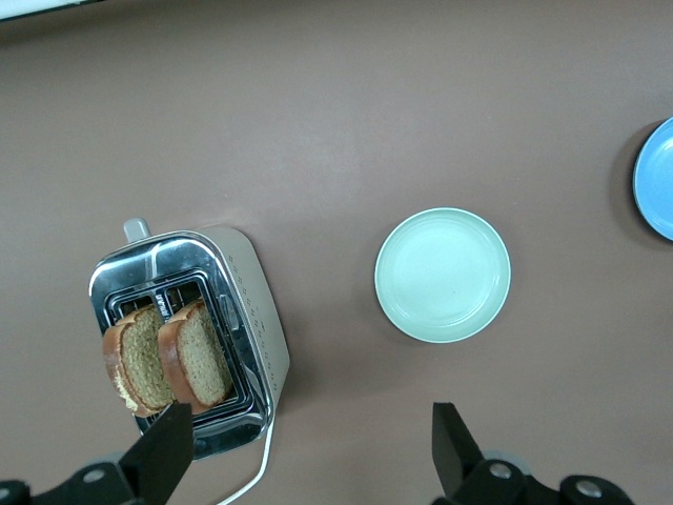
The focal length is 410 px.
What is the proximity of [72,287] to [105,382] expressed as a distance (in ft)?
0.505

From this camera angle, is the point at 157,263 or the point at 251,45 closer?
the point at 157,263

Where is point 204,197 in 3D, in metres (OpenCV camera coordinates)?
(-0.199, -0.088, 0.598)

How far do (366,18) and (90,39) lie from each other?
0.392 meters

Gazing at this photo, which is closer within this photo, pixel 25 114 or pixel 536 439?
pixel 25 114

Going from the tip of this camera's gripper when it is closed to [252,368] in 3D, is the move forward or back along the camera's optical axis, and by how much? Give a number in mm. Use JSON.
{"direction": "forward", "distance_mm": 278}

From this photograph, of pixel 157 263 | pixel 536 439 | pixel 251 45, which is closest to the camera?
pixel 157 263

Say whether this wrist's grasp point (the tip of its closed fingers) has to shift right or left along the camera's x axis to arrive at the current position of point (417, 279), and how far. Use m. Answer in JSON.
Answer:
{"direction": "right", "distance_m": 0.127}

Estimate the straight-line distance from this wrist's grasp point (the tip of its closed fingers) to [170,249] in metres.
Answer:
0.314

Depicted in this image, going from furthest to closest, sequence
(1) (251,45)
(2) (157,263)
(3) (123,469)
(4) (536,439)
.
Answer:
(4) (536,439) > (1) (251,45) > (2) (157,263) > (3) (123,469)

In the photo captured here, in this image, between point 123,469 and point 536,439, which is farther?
point 536,439

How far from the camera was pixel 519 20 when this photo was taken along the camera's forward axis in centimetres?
57.6

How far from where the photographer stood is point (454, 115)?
23.19 inches

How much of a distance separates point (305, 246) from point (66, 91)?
0.408 m

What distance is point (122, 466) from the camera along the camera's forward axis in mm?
112

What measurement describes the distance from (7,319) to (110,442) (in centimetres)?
24.5

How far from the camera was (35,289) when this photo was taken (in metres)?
0.609

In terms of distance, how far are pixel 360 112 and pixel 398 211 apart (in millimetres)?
154

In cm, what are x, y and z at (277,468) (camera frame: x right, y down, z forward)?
(-10.0, 33.6, 64.3)

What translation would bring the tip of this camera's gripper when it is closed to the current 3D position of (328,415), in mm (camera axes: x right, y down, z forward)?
(-7, 184, 471)

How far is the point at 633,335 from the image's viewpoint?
627 mm

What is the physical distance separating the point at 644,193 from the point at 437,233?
30.6 centimetres

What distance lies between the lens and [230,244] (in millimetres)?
490

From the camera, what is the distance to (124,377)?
0.387 m

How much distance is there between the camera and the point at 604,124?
0.593 metres

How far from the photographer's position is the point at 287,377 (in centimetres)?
62.8

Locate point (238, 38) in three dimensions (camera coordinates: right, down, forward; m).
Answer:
(-0.144, -0.310, 0.575)
